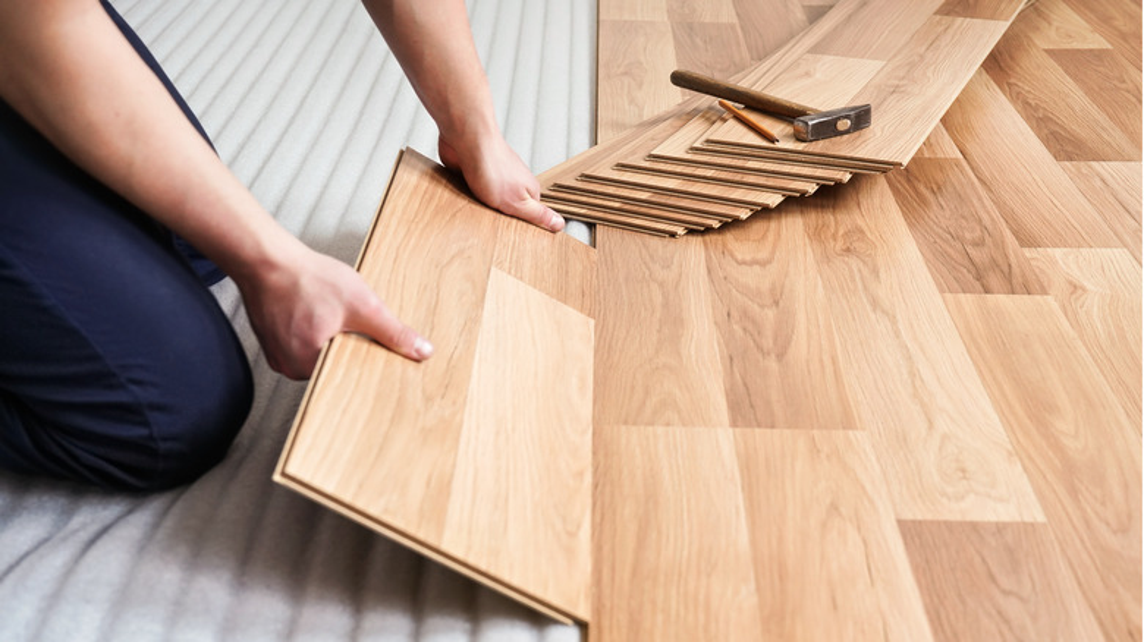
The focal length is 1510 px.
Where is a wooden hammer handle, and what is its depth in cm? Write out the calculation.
Pixel: (739, 94)
Edge pixels: (672, 75), (817, 112)
Span in pixels = sqrt((817 - 672)^2 + (112 - 75)^2) = 150 px
Actual span: about 20.5 cm
Distance from the camera = focal length * actual span / span in pixels = 1510 * 20.5 / 150 = 206.4 cm
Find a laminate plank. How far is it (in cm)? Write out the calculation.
Pixel: (464, 397)
Edge pixels: (429, 160), (486, 582)
Span in pixels = sqrt((486 - 429)^2 + (582 - 160)^2) = 426 px
Actual span: about 40.0 cm
Distance from the camera = focal length * actual span / span in pixels = 1510 * 40.0 / 426 = 141.8 cm
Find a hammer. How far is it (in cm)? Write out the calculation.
Pixel: (782, 107)
Edge pixels: (672, 78), (867, 126)
Span in pixels = sqrt((867 - 672)^2 + (126 - 78)^2) = 201 px
Actual span: about 26.3 cm
Distance from the camera = focal length * actual span / span in pixels = 1510 * 26.3 / 201 = 197.6 cm
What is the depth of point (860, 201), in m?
2.006
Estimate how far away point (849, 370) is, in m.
1.646
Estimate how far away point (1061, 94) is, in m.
2.389
